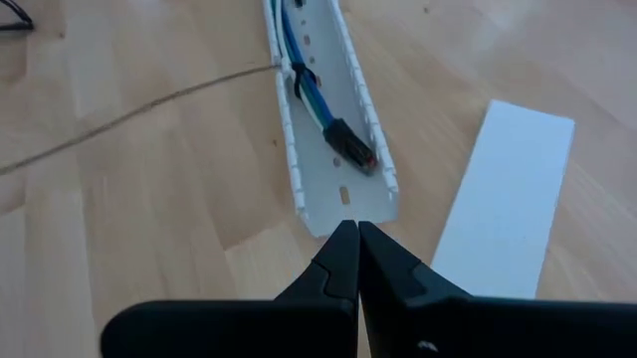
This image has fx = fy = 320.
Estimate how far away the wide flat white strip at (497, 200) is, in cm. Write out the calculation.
Physical size ~ 5.8 cm
Edge pixels: (458, 190), (553, 215)
Apparent size = sqrt((553 - 458)**2 + (215 - 190)**2) = 98 px
Distance = focal length * physical size / apparent size = 320 * 5.8 / 98 = 18.9 cm
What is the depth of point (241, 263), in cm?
20.9
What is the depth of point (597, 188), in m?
0.200
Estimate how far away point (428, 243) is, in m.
0.198
